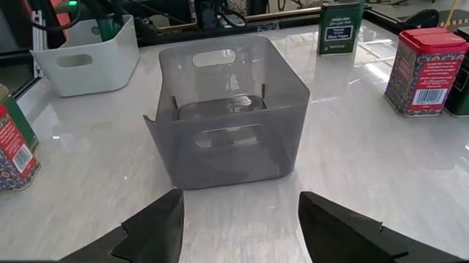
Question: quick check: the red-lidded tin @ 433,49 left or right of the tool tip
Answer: Right.

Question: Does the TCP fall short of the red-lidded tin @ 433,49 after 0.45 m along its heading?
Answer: Nope.

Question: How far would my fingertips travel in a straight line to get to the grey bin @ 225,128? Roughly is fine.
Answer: 13 cm.

